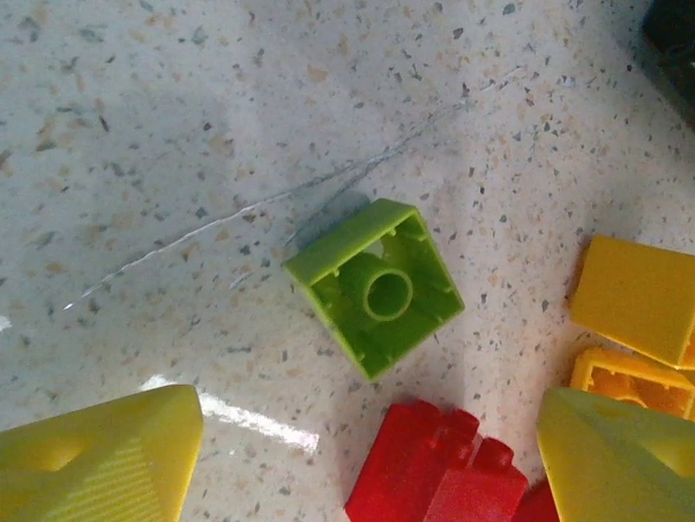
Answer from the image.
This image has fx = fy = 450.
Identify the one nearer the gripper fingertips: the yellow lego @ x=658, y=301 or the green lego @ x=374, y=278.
My pick is the green lego.
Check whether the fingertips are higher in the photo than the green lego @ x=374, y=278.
No.
